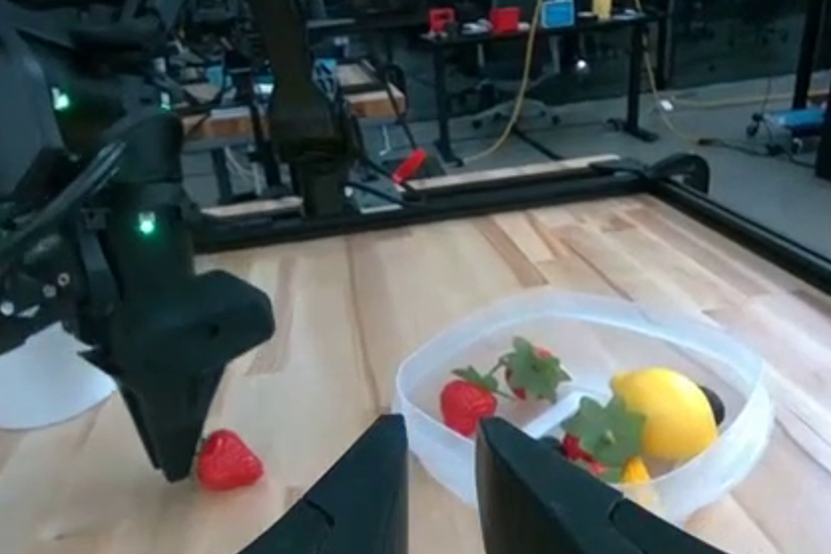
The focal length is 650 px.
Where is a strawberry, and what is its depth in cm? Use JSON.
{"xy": [228, 467], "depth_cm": 34.8}
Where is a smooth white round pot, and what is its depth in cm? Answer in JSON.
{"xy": [32, 385], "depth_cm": 42.2}
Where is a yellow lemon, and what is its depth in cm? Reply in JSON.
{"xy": [658, 391], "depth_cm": 31.9}
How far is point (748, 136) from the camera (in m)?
3.771
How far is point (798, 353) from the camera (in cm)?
41.7
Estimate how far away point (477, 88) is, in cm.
414.0
